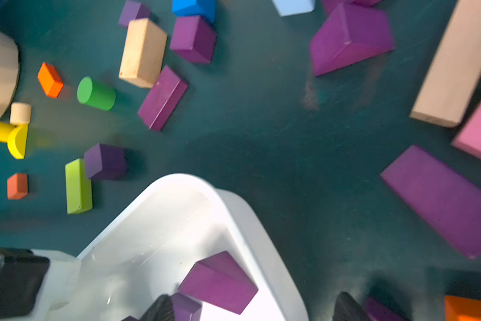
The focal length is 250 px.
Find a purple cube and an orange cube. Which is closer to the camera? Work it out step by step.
Purple cube: at (193, 42), depth ≈ 22.6 cm
Orange cube: at (49, 79), depth ≈ 36.7 cm
Depths: 22.6 < 36.7
Answer: purple cube
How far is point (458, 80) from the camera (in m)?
0.146
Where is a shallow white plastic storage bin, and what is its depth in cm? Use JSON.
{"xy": [186, 220], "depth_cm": 23.4}
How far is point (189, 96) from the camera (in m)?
0.258
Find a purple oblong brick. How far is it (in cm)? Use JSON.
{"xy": [472, 220], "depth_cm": 13.1}
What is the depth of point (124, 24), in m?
0.297
